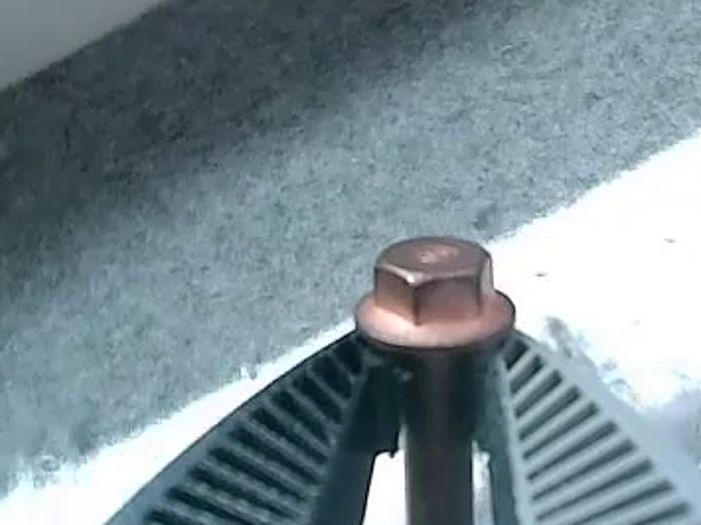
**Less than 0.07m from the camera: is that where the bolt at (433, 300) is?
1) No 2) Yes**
1)

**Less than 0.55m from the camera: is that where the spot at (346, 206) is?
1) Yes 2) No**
1)

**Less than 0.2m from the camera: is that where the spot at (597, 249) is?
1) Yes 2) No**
2)

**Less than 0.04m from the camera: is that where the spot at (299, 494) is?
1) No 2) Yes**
1)

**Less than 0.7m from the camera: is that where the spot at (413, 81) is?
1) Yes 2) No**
1)

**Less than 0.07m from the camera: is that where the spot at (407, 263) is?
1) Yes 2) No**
2)

